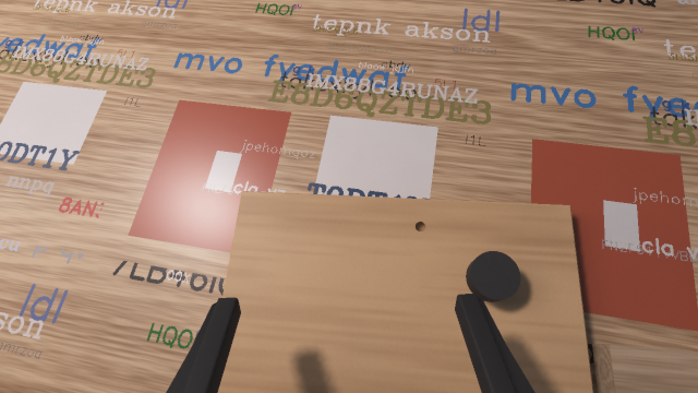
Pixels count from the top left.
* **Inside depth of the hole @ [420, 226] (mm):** 3
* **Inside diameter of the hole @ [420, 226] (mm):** 4
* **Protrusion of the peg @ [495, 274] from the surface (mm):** 9
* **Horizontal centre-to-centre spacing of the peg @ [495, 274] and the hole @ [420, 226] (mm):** 33
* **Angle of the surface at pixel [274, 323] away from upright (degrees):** 90
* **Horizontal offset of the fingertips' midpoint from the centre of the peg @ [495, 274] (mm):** 54
